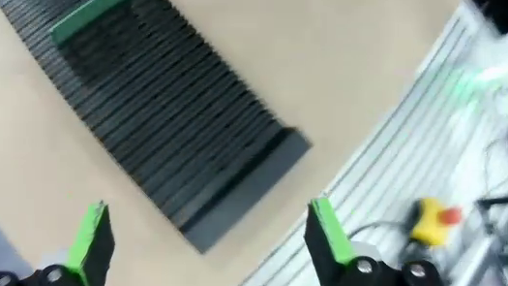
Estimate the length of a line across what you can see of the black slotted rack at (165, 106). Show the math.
Real span ≈ 17.5 cm
Opposite edges: (78, 115), (182, 16)
Apparent span = √((182 - 78)² + (115 - 16)²) = 144 px
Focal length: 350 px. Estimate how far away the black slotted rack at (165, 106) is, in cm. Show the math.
Distance from the camera = focal length · real span / apparent span = 350 · 17.5 / 144 = 42.5 cm
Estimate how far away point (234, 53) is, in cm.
45.4
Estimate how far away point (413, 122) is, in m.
0.666
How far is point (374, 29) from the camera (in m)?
0.513
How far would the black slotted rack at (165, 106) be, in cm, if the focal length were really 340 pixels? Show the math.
Distance from the camera = focal length · real span / apparent span = 340 · 17.5 / 144 = 41.3 cm
